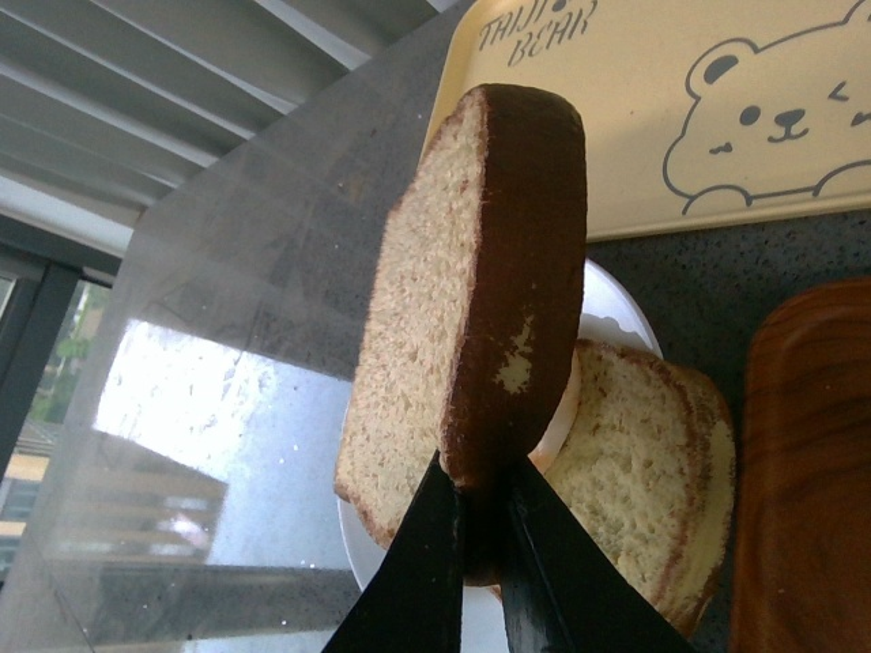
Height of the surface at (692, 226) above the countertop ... 1.5 centimeters
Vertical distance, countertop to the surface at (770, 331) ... 2.1 centimeters
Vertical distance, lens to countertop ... 22.8 centimeters
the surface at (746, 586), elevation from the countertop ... 1.8 centimeters
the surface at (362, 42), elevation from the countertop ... 2.2 centimeters
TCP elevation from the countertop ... 15.0 centimeters
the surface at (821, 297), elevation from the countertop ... 2.1 centimeters
